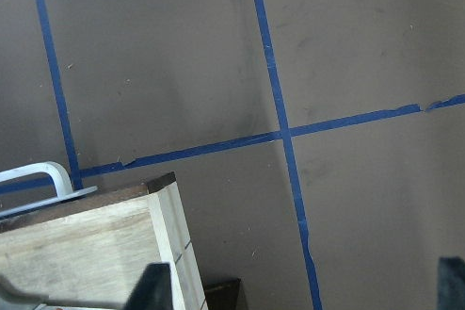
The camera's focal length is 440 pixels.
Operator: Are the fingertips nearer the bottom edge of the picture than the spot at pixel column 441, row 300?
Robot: No.
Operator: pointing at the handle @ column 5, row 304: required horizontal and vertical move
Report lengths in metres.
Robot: It needs 0.239 m left and 0.128 m down.
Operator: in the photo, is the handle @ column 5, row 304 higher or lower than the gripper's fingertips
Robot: The handle @ column 5, row 304 is lower in the photo.
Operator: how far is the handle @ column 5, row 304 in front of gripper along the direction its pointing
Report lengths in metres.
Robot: Approx. 0.195 m.
